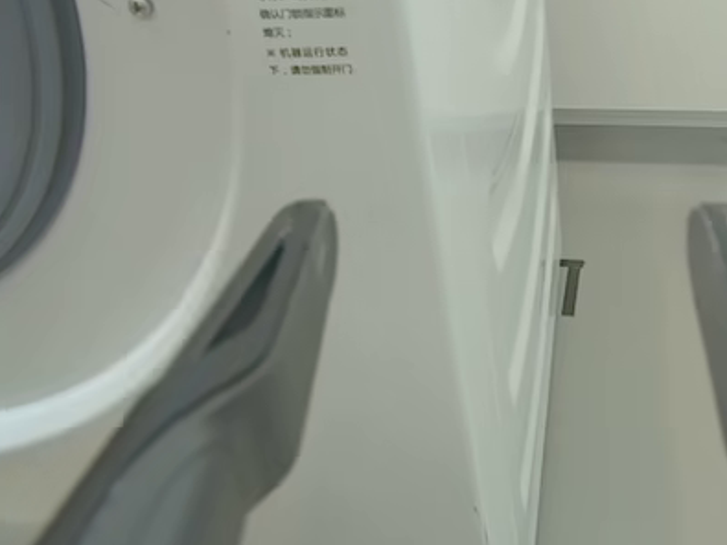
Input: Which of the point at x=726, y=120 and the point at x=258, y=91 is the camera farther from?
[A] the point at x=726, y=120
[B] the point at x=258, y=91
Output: [A]
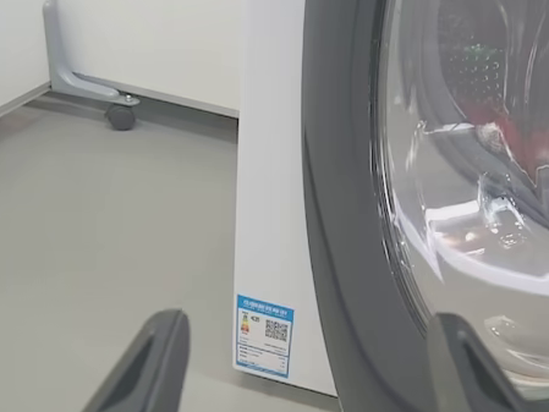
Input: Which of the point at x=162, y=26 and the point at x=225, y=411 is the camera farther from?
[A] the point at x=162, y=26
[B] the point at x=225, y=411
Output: [A]
